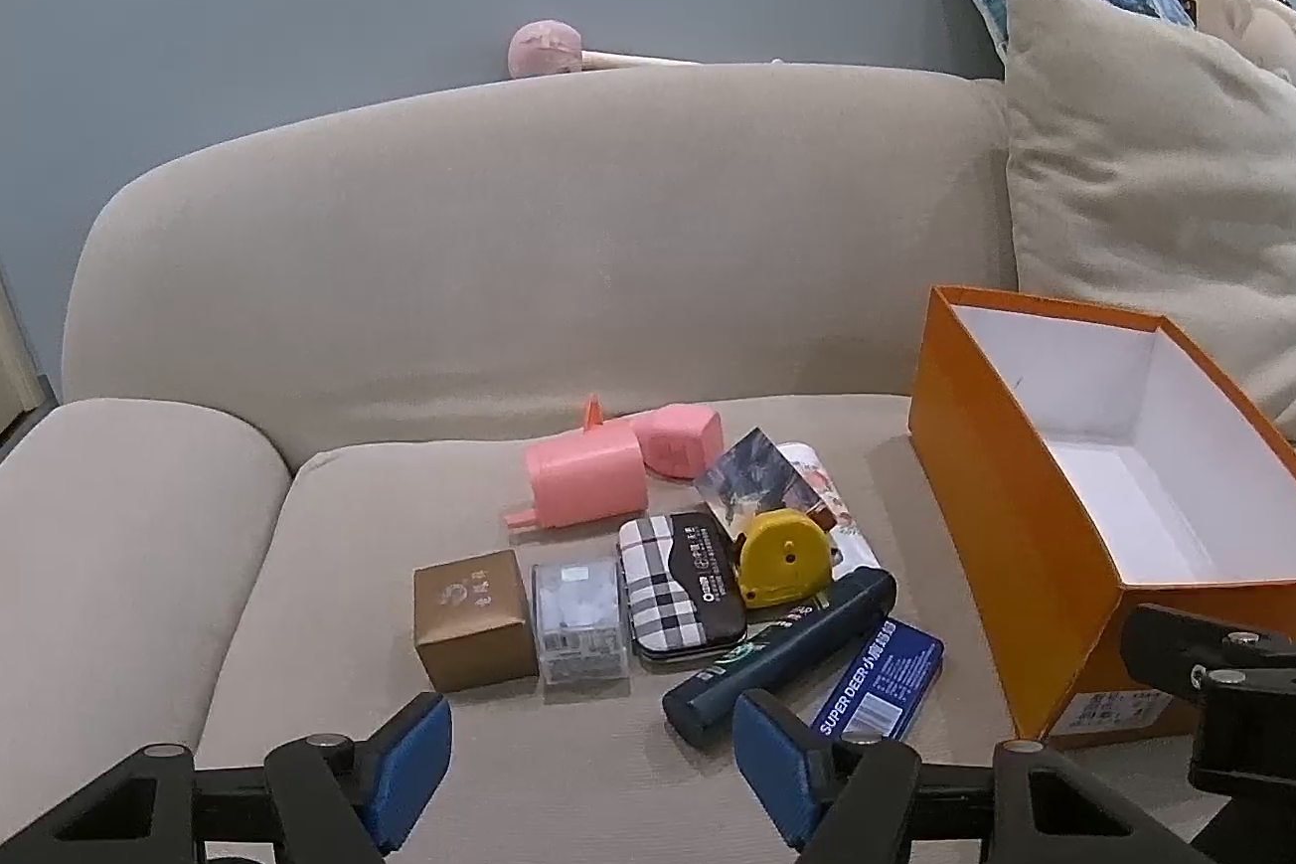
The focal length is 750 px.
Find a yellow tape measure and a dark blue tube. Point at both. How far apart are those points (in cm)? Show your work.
Yellow tape measure: at (784, 555), depth ≈ 37.6 cm
Dark blue tube: at (782, 657), depth ≈ 33.5 cm
Gap across the image ≈ 4.7 cm
Depth gap = 37.6 - 33.5 = 4.1 cm
Straight-line distance = √(gap across the image² + depth gap²) = √(4.7² + 4.1²) = 6.2 cm
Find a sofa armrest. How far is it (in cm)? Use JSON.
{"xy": [42, 583], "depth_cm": 36.7}
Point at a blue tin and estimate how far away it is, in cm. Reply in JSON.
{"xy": [879, 684], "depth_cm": 33.1}
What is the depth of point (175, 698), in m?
0.394
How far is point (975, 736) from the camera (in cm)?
32.7
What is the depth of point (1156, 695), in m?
0.275
